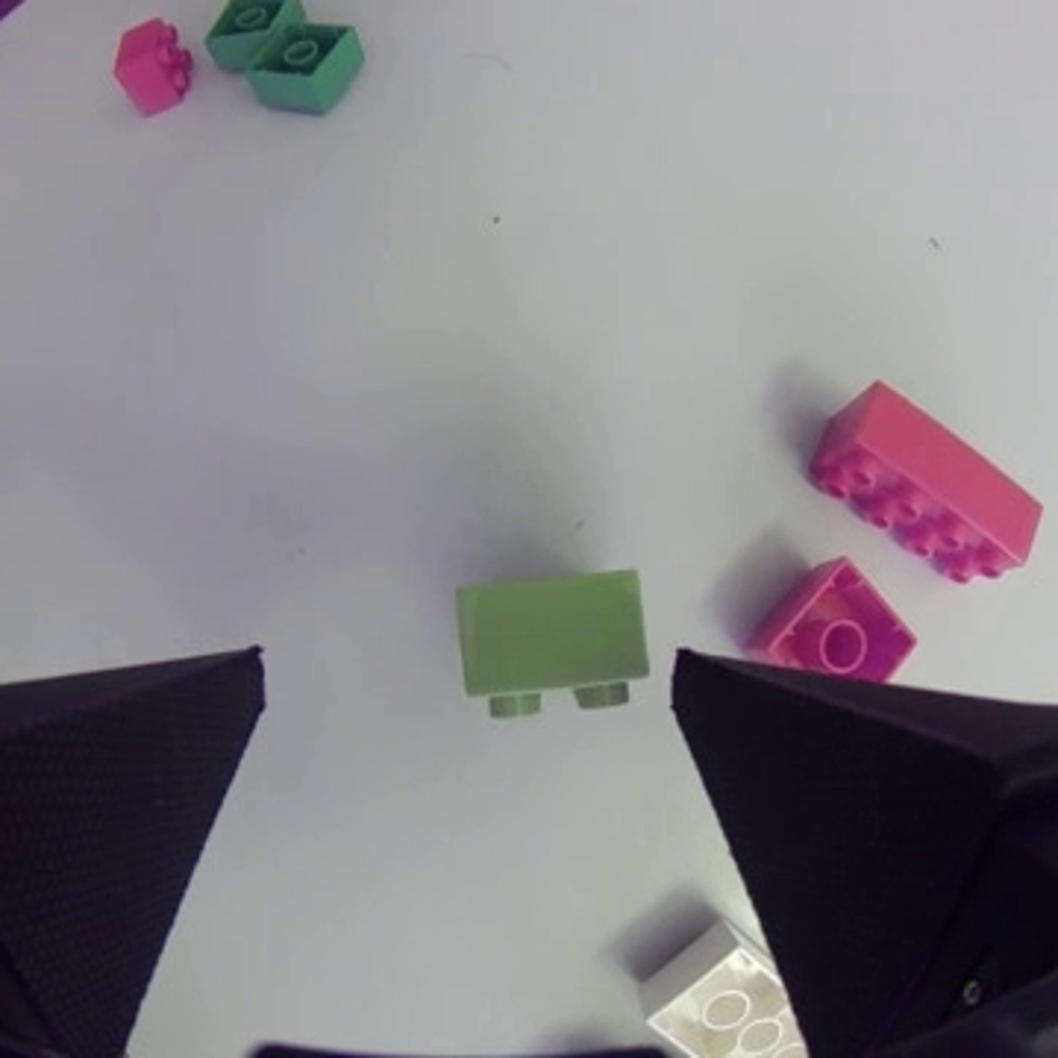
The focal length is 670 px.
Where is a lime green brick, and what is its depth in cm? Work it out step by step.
Position in the image: (551, 633)
Edges: (461, 654), (645, 634)
Span in the image = √((645 − 461)² + (654 − 634)²) = 185 px
Actual span ≈ 3.1 cm
Depth = focal length × actual span / span in the image = 670 × 3.1 / 185 = 11.2 cm
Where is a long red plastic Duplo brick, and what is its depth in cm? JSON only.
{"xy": [909, 474], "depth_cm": 14.0}
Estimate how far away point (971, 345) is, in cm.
17.5
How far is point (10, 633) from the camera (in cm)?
18.8
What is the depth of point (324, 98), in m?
0.208
